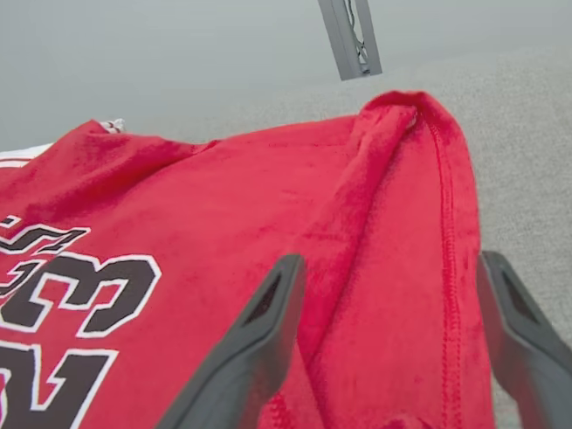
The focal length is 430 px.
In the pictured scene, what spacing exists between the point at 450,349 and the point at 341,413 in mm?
42

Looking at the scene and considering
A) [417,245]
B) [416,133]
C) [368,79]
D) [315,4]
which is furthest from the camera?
[315,4]

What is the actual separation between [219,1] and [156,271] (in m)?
0.55

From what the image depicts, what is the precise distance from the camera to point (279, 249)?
199 mm

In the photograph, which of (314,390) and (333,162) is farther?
(333,162)

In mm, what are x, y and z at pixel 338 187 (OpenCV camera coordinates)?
(23, -12, 191)

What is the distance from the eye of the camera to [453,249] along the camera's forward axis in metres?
0.17

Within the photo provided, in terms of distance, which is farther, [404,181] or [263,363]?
[404,181]

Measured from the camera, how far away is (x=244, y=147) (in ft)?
0.93

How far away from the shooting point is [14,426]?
183 millimetres

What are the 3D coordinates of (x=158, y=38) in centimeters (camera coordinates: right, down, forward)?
(-18.7, -26.6, 71.3)

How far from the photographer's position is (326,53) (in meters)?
0.67

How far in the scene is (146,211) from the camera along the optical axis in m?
0.26

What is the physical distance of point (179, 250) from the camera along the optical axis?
21.9cm

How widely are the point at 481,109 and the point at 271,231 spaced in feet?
0.52

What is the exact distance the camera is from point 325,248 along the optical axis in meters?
0.17

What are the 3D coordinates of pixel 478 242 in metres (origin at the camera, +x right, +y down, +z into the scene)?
(0.080, 0.012, 0.169)

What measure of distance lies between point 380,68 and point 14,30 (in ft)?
1.84

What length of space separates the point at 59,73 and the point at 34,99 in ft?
0.26

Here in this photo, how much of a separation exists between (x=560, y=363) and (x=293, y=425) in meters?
0.09

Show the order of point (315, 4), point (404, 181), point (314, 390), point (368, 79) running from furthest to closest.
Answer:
point (315, 4) → point (368, 79) → point (404, 181) → point (314, 390)

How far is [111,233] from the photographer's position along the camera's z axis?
0.828 ft

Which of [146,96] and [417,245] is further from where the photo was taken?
[146,96]
